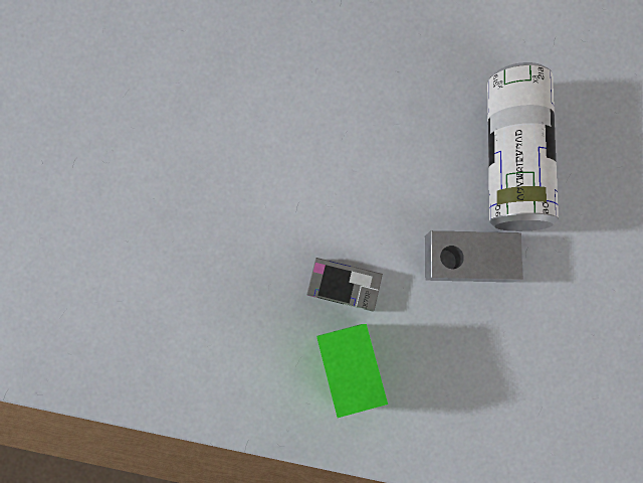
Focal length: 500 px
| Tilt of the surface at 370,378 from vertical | 90° |
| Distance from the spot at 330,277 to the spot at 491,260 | 13.4 cm |
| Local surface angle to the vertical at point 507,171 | 44° |
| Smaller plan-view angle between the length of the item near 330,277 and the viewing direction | 78° |
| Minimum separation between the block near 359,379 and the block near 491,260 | 6.8 cm |
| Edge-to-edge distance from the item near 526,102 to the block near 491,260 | 0.5 cm |
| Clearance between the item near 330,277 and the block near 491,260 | 3.9 cm |
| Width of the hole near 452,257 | 2.0 cm |
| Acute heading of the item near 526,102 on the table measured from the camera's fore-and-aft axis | 0° |
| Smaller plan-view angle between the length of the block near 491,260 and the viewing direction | 89° |
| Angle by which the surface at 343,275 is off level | 0° |
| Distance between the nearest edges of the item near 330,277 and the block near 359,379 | 1.3 cm |
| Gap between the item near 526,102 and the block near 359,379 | 13.7 cm |
